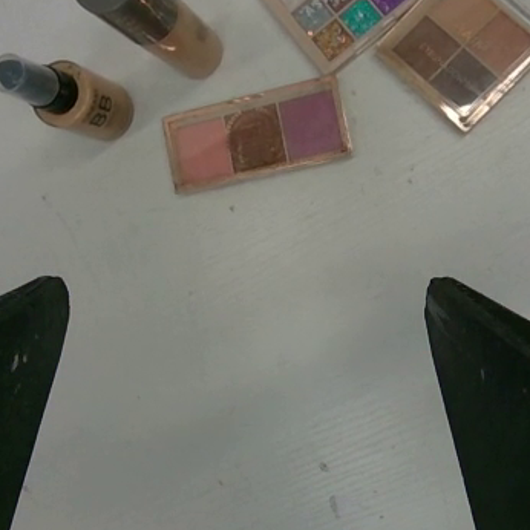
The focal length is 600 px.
Q1. Is the brown-toned palette at pixel 466,43 found to the left or right of the pink palette at pixel 288,127 in this wrist-cam image?
A1. right

Q2. Would a finger opening of 0.02 m be too small for the pink palette at pixel 288,127? (Y/N)
A2. Y

Q3. Which vertical direction in the frame gets the brown-toned palette at pixel 466,43 over to the pink palette at pixel 288,127?
A3. down

